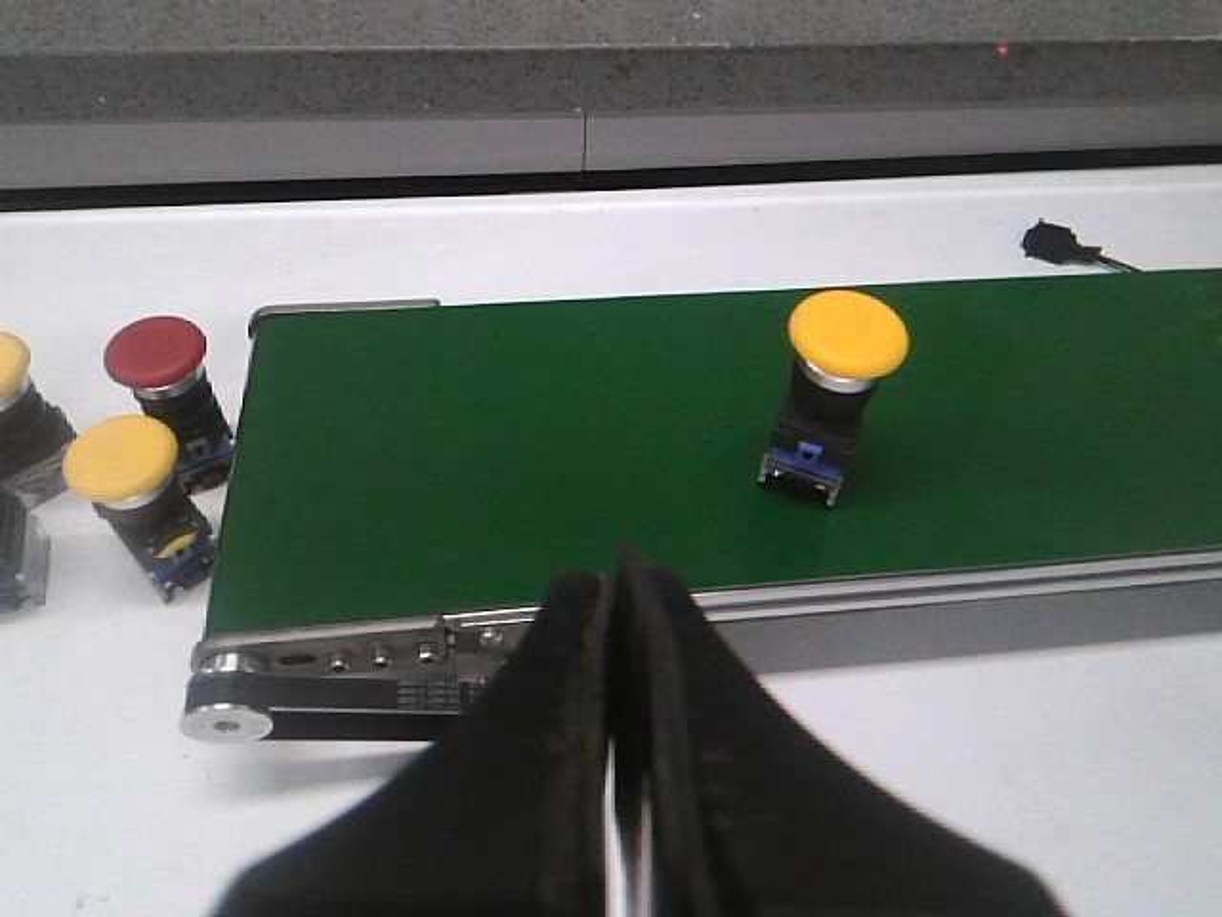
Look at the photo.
In standard pixel coordinates, does the yellow button at (x=846, y=333) have a larger x-coordinate than the red button at (x=155, y=352)? Yes
From the camera's view, which side of the yellow button at (x=846, y=333) should you push, left or right, to slide it away from the red button at (x=155, y=352)? Left
